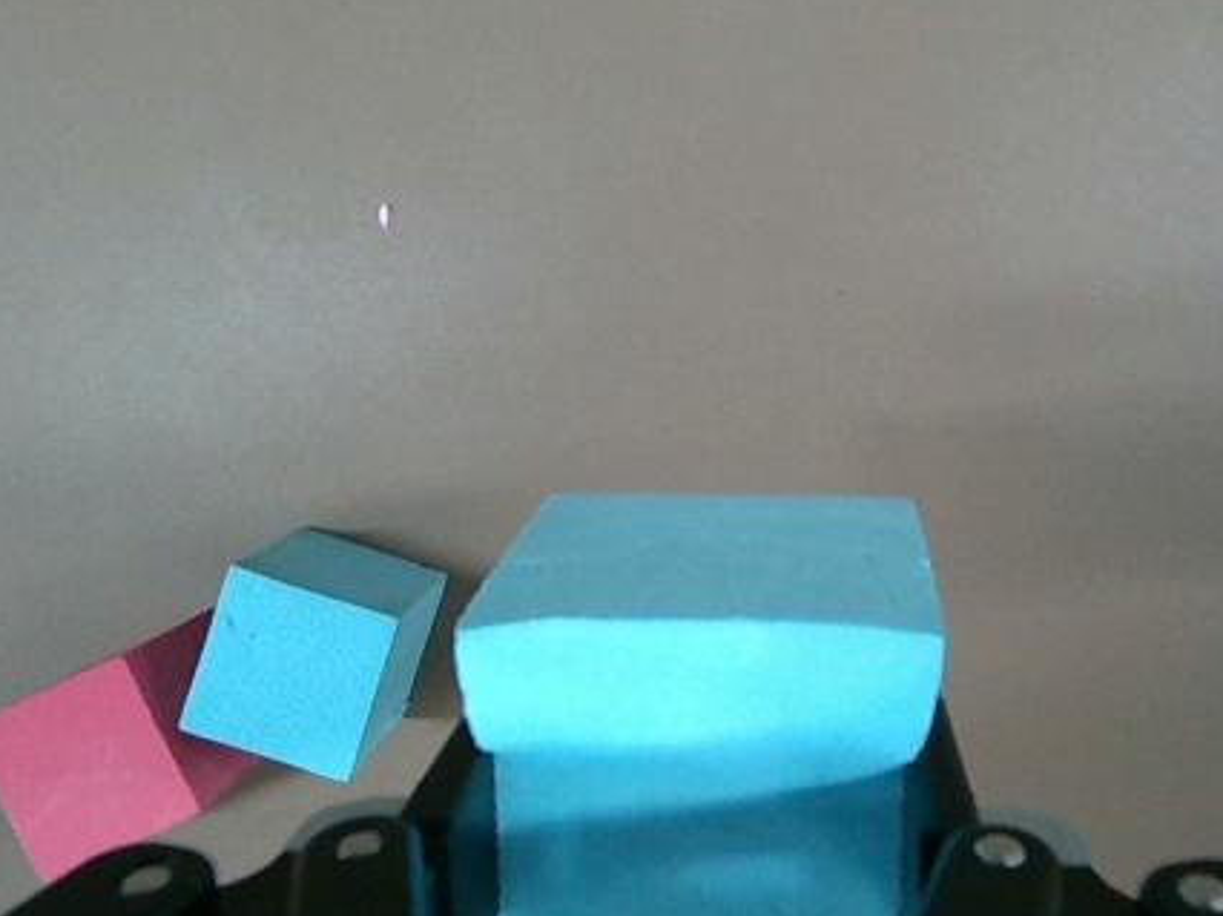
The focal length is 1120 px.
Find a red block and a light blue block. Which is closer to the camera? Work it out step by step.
Red block: pixel (81, 770), depth: about 36.9 cm
Light blue block: pixel (701, 796), depth: about 13.9 cm
Comparison: 13.9 < 36.9
Closer to the camera: light blue block
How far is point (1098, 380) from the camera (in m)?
0.427
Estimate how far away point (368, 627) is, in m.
0.366
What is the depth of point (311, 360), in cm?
42.2
